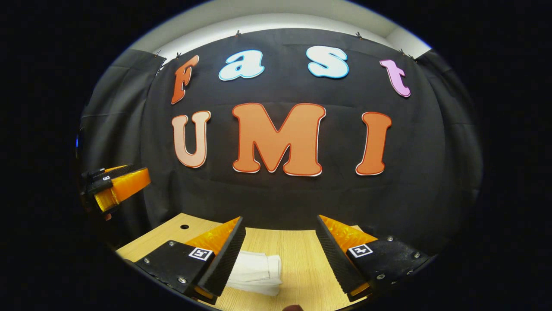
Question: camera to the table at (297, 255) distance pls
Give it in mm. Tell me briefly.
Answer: From the lens, the table at (297, 255) is about 448 mm away.

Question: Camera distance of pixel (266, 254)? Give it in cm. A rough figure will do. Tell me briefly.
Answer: From the lens, pixel (266, 254) is about 45 cm away.

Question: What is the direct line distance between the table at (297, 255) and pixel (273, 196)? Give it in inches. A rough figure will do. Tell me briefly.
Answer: The table at (297, 255) and pixel (273, 196) are 13 in apart.

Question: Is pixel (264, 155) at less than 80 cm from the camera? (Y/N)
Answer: Y

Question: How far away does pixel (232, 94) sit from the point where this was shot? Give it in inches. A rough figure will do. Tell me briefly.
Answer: The z-distance from the camera to pixel (232, 94) is 20 in.

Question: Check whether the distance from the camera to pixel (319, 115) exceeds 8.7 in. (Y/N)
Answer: Y

